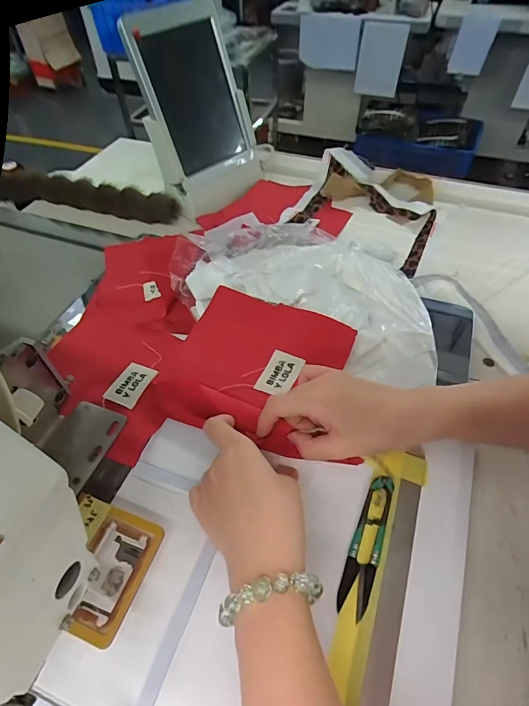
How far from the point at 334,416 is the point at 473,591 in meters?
0.171

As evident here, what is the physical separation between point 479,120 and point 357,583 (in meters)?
2.704

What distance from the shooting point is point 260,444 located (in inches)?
13.83

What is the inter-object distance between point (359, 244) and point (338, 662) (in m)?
0.417

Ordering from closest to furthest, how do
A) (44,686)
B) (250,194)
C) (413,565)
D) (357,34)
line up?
1. (44,686)
2. (413,565)
3. (250,194)
4. (357,34)

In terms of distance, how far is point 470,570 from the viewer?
31.5 centimetres

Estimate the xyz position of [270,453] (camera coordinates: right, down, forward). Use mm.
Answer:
(5, 89, 351)

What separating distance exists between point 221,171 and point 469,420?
0.500 meters

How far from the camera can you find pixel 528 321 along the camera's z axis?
0.486 m

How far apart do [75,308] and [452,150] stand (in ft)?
7.831

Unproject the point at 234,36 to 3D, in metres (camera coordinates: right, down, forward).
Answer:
(-0.133, -1.378, 1.752)

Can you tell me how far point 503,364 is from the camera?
44.5 centimetres

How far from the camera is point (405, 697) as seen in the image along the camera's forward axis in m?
0.259

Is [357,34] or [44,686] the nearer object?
[44,686]

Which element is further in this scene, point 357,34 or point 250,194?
point 357,34

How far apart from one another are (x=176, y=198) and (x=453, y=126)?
231.0cm

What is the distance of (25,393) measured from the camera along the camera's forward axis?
224 mm

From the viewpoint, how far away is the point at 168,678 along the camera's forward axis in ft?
0.847

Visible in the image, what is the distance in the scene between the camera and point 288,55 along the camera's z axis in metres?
2.142

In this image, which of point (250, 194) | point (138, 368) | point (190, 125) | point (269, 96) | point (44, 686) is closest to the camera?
point (44, 686)

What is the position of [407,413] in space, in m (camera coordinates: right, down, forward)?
(0.112, 0.048, 0.314)

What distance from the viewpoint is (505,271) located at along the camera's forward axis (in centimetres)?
55.4

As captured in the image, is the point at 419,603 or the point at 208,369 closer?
the point at 419,603
